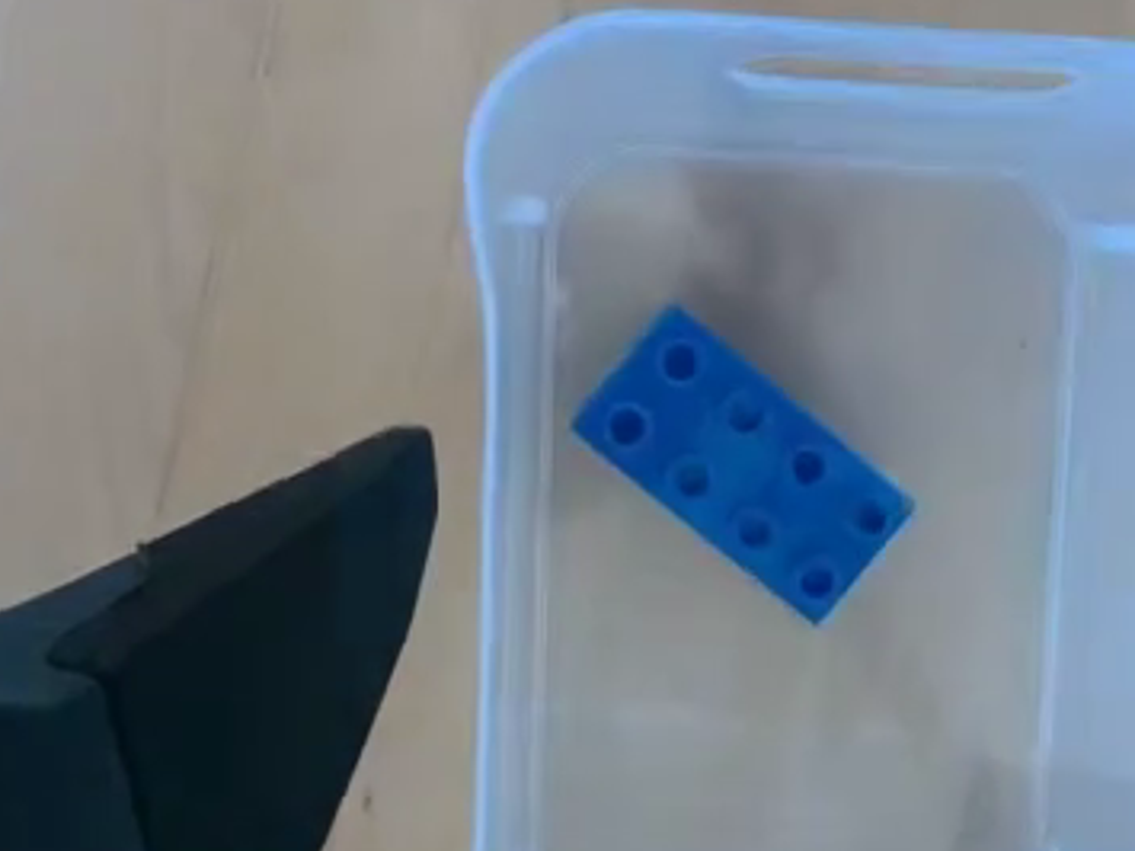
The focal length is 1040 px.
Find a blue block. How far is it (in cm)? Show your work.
Pixel: (743, 465)
Edges: (620, 362), (865, 567)
Span in the image = √((865 − 620)² + (567 − 362)²) = 319 px
True span ≈ 6.3 cm
Depth = focal length × true span / span in the image = 1040 × 6.3 / 319 = 20.5 cm
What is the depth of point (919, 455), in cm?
23.9
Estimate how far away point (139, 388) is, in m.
0.213
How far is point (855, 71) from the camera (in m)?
0.233
